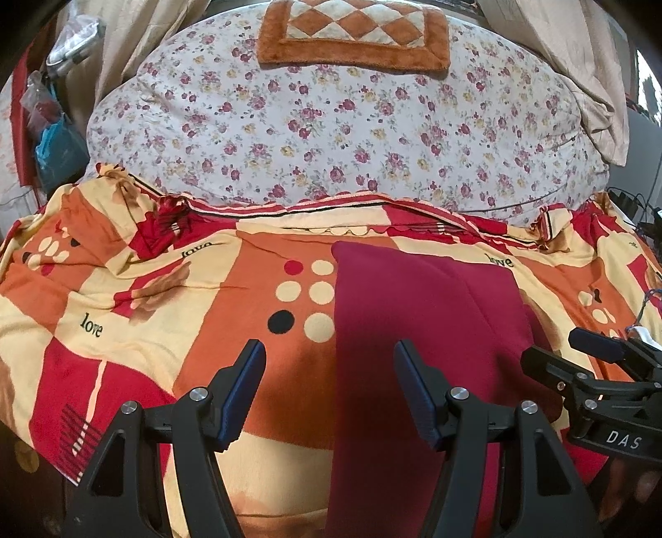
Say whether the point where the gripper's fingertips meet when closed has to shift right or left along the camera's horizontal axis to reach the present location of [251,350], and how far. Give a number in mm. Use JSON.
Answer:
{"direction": "left", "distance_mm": 34}

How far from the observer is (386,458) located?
0.124 m

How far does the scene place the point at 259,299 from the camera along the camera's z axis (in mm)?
283

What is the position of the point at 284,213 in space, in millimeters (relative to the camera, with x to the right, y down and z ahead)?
(-85, -114, 440)

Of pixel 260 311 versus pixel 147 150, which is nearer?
pixel 260 311

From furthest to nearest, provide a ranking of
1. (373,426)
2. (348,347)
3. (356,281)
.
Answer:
1. (356,281)
2. (348,347)
3. (373,426)

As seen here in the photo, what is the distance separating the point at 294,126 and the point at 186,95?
28.4cm

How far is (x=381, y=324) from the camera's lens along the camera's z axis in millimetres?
185

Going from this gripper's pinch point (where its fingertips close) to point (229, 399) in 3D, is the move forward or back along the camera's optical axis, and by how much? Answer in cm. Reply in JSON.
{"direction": "back", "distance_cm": 5.9}

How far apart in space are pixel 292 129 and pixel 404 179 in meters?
0.232

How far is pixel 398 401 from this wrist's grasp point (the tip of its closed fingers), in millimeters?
64

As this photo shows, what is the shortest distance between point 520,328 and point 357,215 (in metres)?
0.330

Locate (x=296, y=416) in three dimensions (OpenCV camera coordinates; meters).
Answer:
(-0.029, 0.112, 0.183)

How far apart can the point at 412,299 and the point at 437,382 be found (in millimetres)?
120

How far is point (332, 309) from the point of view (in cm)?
27.3

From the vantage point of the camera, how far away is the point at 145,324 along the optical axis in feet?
0.781

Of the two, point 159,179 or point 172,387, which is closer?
point 172,387

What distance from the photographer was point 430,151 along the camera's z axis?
427mm

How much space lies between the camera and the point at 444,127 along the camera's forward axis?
0.418 m

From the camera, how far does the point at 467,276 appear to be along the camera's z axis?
0.215 m

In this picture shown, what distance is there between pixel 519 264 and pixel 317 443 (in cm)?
43.0

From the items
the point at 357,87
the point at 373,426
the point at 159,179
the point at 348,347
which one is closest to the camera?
the point at 373,426

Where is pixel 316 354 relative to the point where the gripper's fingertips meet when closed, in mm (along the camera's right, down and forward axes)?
(-13, 36, 96)

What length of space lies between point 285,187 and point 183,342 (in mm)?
328

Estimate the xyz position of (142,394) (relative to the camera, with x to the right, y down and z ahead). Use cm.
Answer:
(-17.9, 11.0, 17.2)

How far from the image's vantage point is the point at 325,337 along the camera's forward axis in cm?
24.2

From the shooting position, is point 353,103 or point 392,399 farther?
point 353,103
